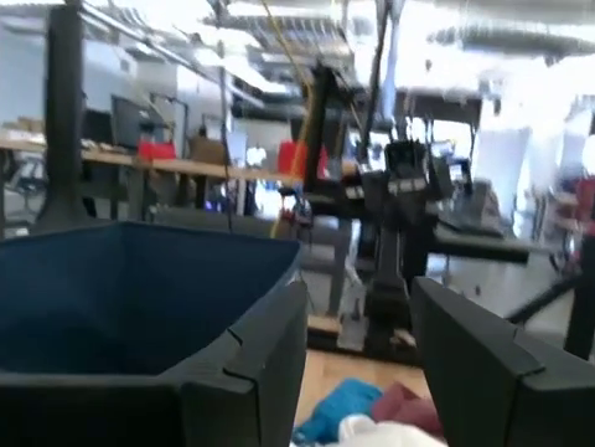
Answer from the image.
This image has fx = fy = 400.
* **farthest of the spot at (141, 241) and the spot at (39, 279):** the spot at (141, 241)
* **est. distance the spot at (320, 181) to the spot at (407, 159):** 590 mm
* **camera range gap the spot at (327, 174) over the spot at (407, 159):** 584 mm
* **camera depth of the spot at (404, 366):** 681 mm
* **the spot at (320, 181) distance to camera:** 1159 mm
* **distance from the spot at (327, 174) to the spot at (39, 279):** 828 mm
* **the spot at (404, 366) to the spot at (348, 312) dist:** 197 mm
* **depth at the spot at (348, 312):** 854 mm
